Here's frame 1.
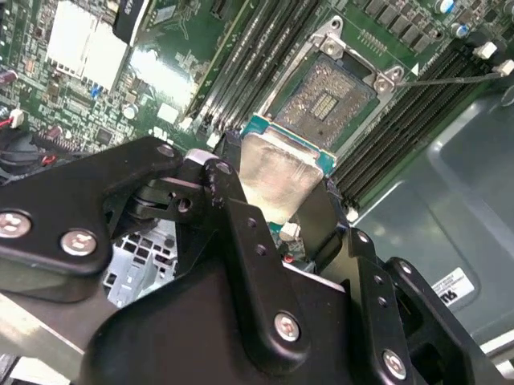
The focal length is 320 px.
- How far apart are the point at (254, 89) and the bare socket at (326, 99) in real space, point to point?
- Roughly 5.1 cm
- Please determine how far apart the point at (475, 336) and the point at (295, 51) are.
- Roughly 19.4 cm
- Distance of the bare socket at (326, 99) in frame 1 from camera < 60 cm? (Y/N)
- Y
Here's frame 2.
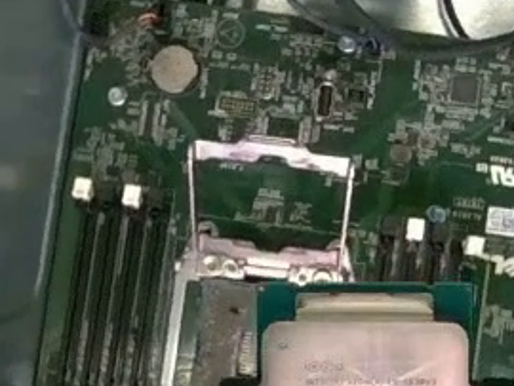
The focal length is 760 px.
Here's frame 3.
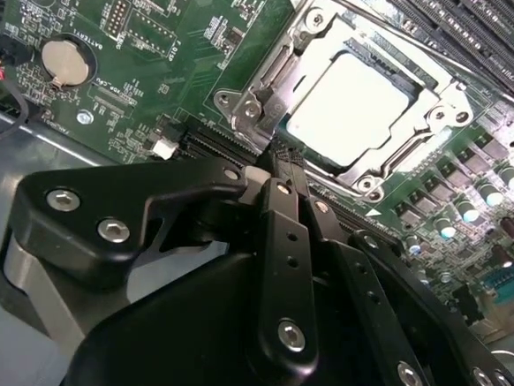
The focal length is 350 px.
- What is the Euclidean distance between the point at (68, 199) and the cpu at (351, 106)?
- Roughly 11.8 cm
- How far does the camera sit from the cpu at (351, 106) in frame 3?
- Roughly 15.0 cm
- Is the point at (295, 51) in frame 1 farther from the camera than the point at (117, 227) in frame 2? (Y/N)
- N
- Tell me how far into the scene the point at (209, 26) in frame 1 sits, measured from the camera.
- Roughly 20.6 cm
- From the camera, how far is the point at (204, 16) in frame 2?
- Roughly 32.1 cm
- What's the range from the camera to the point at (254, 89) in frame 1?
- Roughly 22.7 cm
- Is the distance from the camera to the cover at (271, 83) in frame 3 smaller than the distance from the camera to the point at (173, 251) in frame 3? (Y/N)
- N
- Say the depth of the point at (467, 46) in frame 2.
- Roughly 30.1 cm
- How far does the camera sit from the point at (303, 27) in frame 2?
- Roughly 31.5 cm
